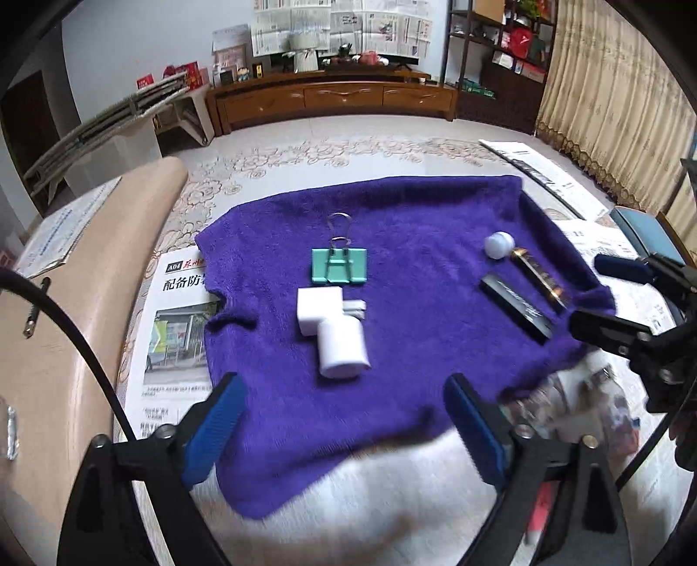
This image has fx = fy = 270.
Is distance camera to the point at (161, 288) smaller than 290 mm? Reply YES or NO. YES
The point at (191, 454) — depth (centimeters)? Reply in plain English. The point at (191, 454) lies at roughly 6.3 cm from the camera.
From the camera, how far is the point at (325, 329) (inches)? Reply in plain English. Measured from the camera, the point at (325, 329) is 6.4 in away.
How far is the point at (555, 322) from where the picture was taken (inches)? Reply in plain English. The depth of the point at (555, 322) is 7.4 in.
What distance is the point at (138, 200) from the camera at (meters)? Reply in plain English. The distance from the camera to the point at (138, 200) is 0.245 m.
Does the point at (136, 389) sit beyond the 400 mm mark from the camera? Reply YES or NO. NO
